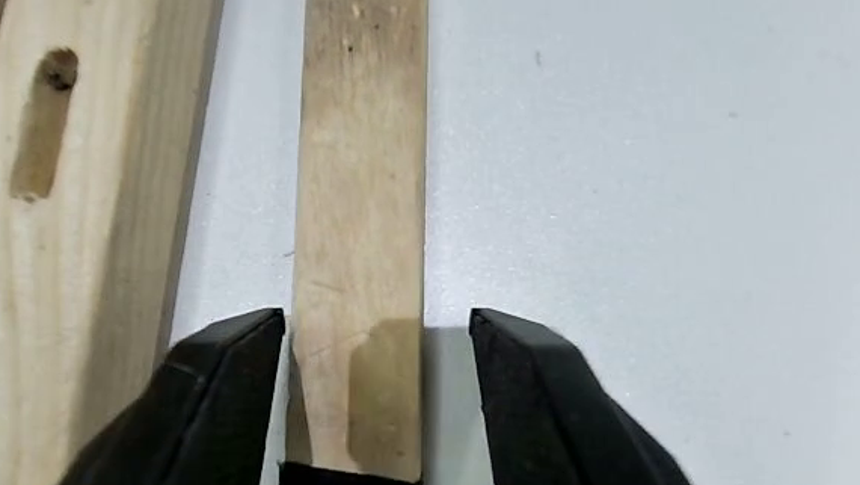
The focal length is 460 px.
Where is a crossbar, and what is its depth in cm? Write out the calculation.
Position in the image: (359, 207)
Edges: (295, 247), (423, 248)
Span in pixels = √((423 - 295)² + (248 - 247)²) = 128 px
True span ≈ 2.7 cm
Depth = focal length × true span / span in pixels = 460 × 2.7 / 128 = 9.7 cm
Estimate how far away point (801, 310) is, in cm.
10.4
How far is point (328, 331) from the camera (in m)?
0.096
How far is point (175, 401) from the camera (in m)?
0.064
